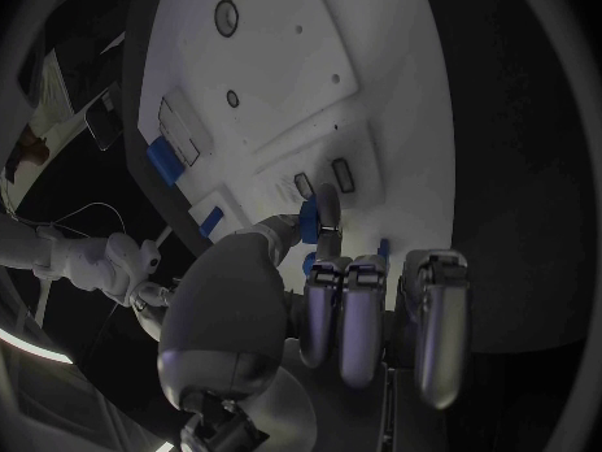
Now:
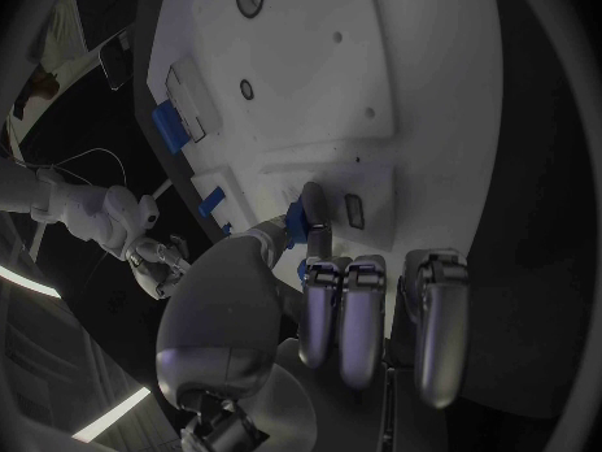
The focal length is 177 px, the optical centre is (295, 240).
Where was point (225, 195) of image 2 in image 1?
[223, 213]
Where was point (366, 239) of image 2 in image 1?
[359, 200]
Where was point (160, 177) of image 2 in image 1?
[159, 226]
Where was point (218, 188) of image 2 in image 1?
[216, 208]
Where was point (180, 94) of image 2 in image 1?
[173, 121]
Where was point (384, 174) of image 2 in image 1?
[360, 128]
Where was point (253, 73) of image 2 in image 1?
[237, 84]
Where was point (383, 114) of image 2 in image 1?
[346, 76]
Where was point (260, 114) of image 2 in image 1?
[246, 117]
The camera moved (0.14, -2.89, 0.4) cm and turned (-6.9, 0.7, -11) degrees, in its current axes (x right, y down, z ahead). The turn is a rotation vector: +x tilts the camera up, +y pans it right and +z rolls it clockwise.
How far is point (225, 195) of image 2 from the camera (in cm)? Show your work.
In image 1: (223, 213)
Lens distortion: too large to triangulate
Depth ≈ 22.6 cm
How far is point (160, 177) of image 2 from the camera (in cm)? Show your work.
In image 1: (159, 226)
Lens distortion: too large to triangulate
Depth ≈ 98.3 cm
